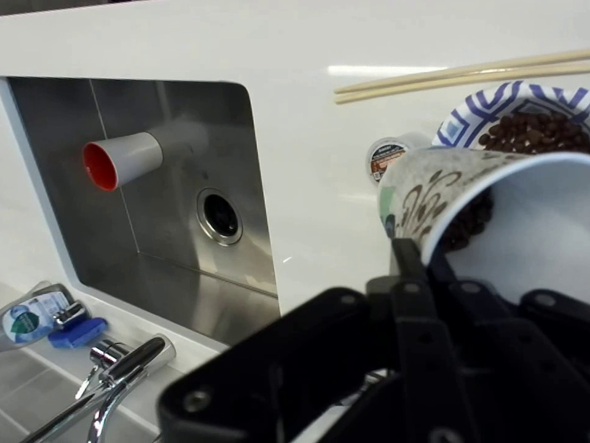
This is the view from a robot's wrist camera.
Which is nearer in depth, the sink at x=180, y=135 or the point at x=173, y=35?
The point at x=173, y=35
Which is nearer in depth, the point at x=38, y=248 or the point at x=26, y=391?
The point at x=26, y=391
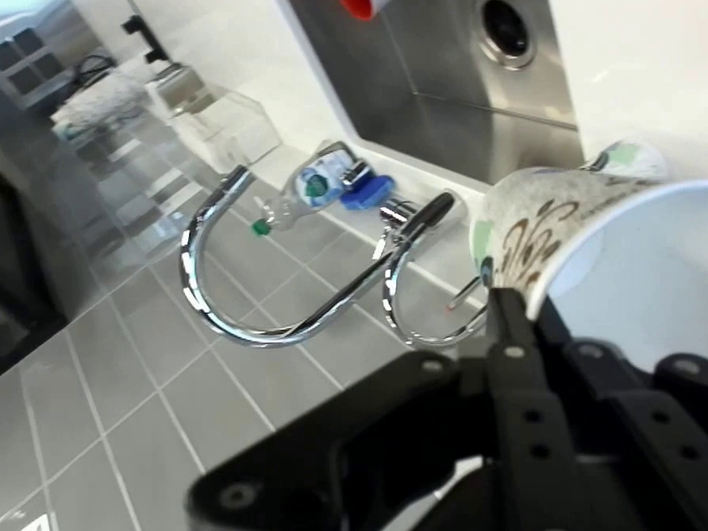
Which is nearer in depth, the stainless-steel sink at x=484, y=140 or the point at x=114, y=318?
The stainless-steel sink at x=484, y=140
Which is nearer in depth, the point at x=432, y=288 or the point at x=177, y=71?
The point at x=432, y=288
